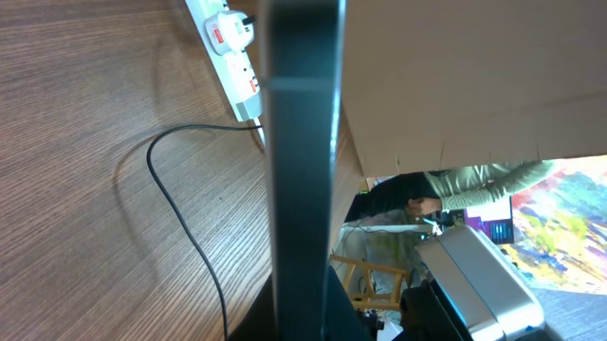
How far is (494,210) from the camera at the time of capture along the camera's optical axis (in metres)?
2.185

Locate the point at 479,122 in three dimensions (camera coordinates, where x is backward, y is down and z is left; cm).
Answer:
(-71.9, -11.5, -41.2)

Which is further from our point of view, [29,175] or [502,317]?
[29,175]

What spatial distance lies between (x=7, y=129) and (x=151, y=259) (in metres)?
0.171

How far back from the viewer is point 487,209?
2.200 meters

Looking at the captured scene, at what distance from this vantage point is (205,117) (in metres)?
0.414

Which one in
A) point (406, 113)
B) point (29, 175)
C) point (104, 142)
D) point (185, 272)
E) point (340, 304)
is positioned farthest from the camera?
point (406, 113)

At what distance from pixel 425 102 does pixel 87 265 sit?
0.720 meters

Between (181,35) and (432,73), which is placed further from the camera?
(432,73)

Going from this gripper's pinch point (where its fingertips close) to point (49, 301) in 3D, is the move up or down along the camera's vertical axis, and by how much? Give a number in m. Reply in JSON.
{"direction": "down", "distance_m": 0.074}

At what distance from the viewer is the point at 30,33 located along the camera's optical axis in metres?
0.257

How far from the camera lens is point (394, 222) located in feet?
7.640

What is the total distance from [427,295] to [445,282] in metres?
0.061

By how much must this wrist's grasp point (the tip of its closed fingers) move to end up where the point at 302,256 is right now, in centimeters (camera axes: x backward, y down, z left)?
(4.0, -1.8, -0.1)

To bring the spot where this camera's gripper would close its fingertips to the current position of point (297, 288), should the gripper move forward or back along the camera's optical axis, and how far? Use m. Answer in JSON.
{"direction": "back", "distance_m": 0.036}

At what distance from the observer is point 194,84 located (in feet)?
1.321

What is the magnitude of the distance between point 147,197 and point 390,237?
2.087 meters

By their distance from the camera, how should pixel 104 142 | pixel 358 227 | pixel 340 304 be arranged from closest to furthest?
pixel 340 304 → pixel 104 142 → pixel 358 227

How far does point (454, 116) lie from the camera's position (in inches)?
28.83

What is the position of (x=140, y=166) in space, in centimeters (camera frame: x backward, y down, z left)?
(-33.0, -0.6, 17.6)

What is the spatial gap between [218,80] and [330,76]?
0.435 meters

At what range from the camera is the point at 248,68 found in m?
0.465

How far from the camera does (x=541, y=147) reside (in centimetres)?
69.7

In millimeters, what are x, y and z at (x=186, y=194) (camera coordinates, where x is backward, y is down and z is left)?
(-377, 28, 145)

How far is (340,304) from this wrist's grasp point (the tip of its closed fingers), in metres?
0.030

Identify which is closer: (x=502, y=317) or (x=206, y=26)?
(x=502, y=317)

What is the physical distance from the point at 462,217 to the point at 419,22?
1912 mm
